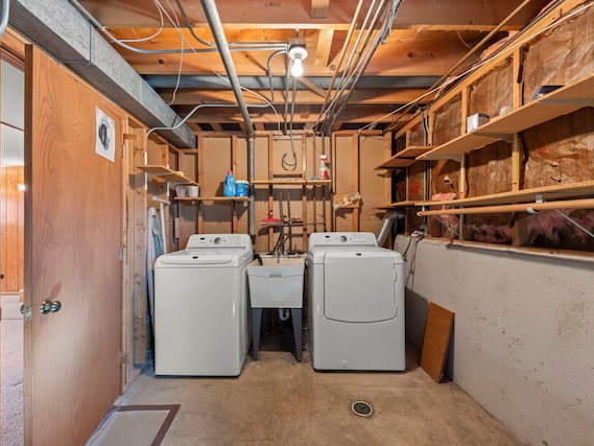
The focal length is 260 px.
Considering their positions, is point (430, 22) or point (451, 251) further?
point (451, 251)

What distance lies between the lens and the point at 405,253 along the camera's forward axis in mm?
2829

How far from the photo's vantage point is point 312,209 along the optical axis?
3224 millimetres

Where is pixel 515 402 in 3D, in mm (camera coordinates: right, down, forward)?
(1220, 1011, 1567)

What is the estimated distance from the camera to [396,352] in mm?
2170

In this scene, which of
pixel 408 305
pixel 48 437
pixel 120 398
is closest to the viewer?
pixel 48 437

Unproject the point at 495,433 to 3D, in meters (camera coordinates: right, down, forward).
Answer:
(1.14, 1.22, 1.60)

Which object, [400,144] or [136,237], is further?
[400,144]

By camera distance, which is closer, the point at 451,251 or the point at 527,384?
the point at 527,384

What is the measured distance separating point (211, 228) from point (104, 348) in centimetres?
171

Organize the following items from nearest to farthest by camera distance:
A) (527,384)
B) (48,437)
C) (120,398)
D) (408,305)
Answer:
(48,437)
(527,384)
(120,398)
(408,305)

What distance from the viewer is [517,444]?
1.53 m

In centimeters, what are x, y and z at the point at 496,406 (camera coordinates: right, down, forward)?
(121, 112, 170)

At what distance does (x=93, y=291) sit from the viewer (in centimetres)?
148

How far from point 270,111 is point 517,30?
1955mm

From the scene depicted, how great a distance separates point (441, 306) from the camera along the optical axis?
2207mm

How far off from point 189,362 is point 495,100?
2864 millimetres

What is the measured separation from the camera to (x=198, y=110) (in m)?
2.69

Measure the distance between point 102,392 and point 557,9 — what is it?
3270 millimetres

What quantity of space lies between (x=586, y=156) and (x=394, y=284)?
4.25 ft

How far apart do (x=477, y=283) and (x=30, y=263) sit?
2.47 m

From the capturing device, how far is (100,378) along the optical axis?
155cm

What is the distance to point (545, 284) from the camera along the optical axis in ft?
4.63
